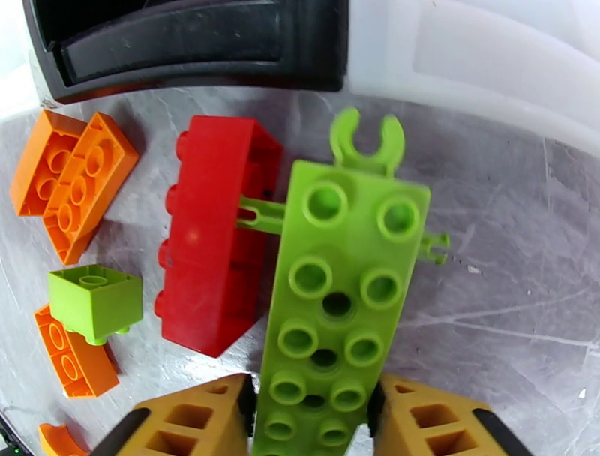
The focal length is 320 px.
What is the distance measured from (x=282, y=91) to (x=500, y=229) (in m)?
0.090

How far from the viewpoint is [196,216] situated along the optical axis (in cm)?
7.5

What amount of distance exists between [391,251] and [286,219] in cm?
2.4

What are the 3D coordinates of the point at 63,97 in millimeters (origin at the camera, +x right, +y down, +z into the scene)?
(-99, -54, 87)

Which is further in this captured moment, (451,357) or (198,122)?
(451,357)

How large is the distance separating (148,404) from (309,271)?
53 millimetres

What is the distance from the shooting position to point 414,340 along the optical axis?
9.8cm

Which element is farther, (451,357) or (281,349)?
(451,357)

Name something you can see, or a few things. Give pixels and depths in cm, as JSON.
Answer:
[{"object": "black rectangular plastic tray", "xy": [194, 37], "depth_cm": 6.9}, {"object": "white plastic tray", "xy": [479, 59], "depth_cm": 5.7}, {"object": "small lime green cube", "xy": [94, 301], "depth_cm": 8.7}, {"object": "chunky red plastic brick", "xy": [217, 240], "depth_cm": 7.5}]

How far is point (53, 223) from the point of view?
0.373 feet

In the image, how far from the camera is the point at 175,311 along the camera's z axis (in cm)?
7.8

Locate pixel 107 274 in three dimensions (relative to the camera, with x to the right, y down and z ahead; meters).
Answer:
(-0.088, 0.020, 0.116)

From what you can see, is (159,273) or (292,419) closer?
(292,419)

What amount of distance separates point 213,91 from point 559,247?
0.477ft

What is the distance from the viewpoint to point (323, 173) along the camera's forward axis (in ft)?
0.211

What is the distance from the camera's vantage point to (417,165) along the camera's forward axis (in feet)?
0.318

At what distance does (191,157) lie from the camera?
7.5 centimetres

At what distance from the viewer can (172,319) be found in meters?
0.078
